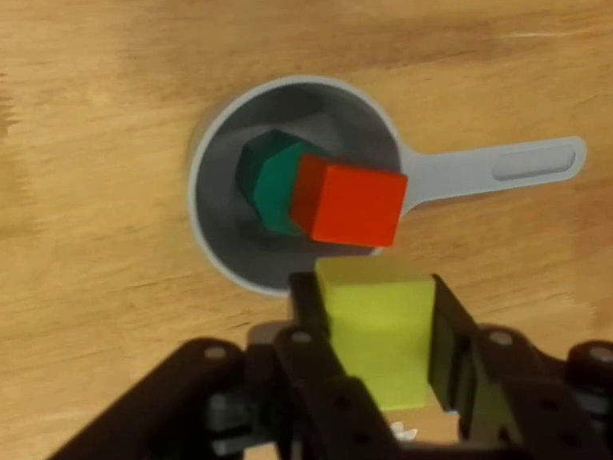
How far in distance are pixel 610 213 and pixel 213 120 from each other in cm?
25.5

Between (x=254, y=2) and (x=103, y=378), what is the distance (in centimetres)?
19.4

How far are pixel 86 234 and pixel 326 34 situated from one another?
0.468 ft

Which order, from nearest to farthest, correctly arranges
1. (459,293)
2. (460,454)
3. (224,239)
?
1. (460,454)
2. (224,239)
3. (459,293)

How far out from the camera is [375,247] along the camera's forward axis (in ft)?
0.821

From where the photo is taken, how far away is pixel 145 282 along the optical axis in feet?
0.921

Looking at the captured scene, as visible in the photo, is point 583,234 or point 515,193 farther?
point 583,234

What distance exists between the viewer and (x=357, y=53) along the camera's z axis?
0.278 meters

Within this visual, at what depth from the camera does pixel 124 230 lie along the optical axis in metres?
0.269

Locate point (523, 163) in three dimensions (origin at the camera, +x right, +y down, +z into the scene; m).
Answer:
(0.091, -0.028, 0.259)

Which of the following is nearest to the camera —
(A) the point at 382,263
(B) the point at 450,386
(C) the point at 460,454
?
(C) the point at 460,454

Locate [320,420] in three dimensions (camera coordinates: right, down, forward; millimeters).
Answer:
(2, 30, 92)

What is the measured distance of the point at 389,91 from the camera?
289mm

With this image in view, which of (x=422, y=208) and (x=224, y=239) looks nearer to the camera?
(x=224, y=239)

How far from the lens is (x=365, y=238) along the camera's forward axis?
0.223 metres

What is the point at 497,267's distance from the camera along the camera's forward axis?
0.343 metres

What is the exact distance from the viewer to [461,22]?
0.289 m

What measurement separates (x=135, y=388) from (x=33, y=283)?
185 mm

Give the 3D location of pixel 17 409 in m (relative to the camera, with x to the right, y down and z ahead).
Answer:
(-0.144, 0.090, 0.281)

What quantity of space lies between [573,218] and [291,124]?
18.0 cm

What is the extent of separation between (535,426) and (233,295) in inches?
8.50

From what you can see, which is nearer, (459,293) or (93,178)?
(93,178)

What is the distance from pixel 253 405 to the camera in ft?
0.383
